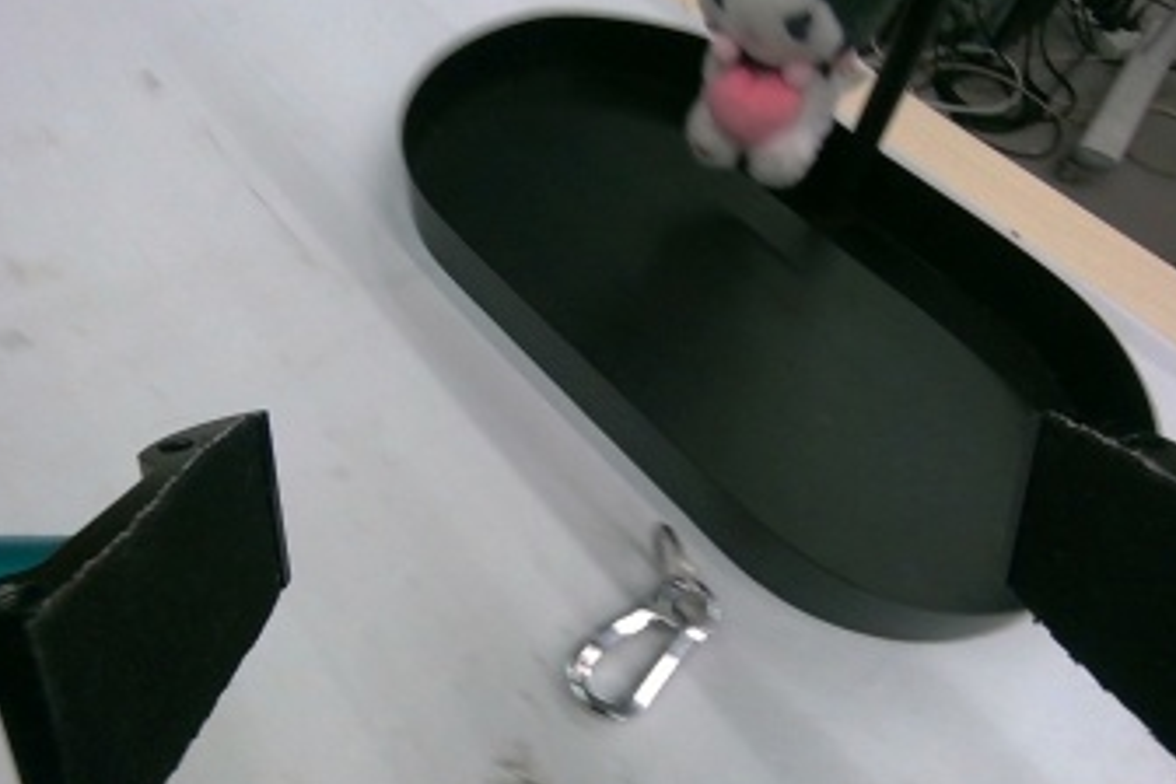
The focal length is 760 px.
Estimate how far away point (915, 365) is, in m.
0.277
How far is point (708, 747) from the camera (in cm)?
20.6
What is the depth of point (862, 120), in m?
0.274
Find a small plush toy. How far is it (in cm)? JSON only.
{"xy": [785, 68], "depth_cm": 23.5}
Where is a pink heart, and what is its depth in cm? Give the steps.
Position in the image: (754, 103)
Endpoints: (722, 71), (779, 128)
Span in the image = √((779 − 722)² + (128 − 71)²) = 81 px
True span ≈ 2.6 cm
Distance = focal length × true span ÷ span in the image = 760 × 2.6 ÷ 81 = 24.4 cm
